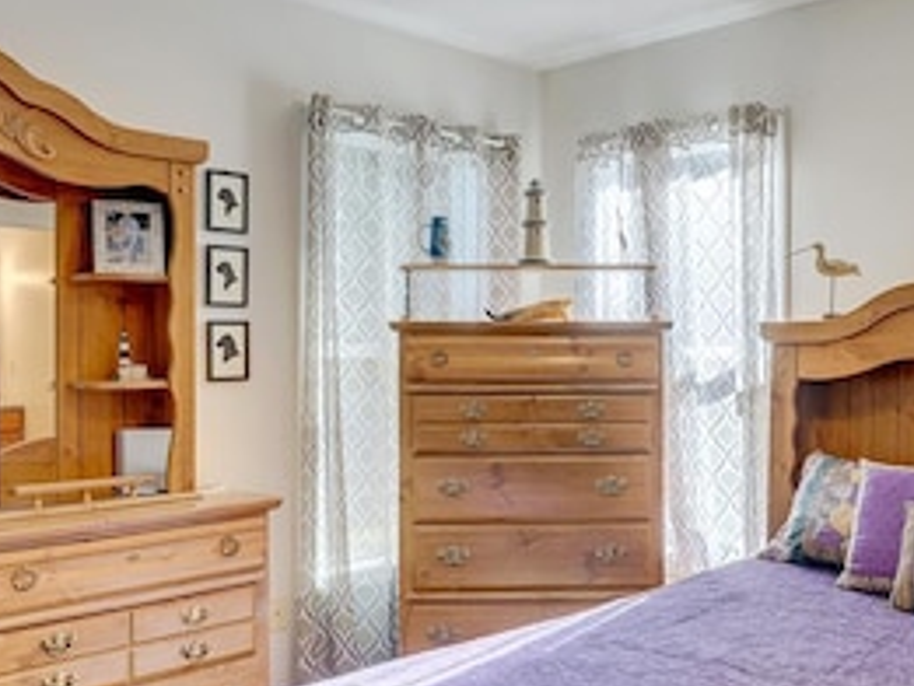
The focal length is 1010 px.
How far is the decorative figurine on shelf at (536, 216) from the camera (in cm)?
365.4
